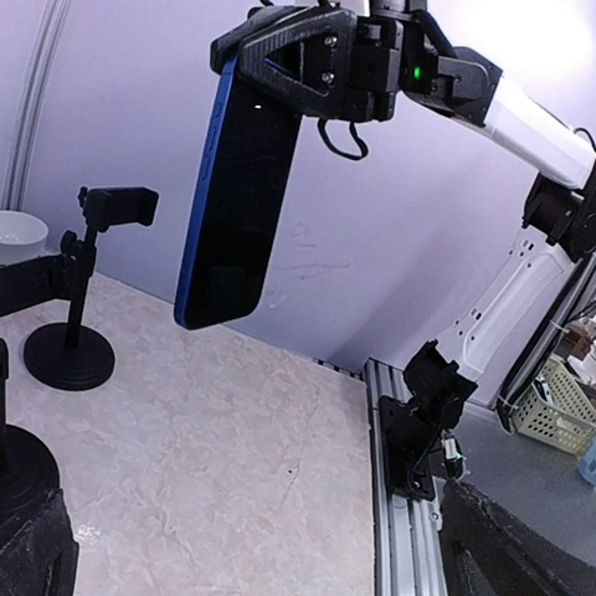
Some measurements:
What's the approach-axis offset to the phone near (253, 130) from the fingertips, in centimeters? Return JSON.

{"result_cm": 16.2}

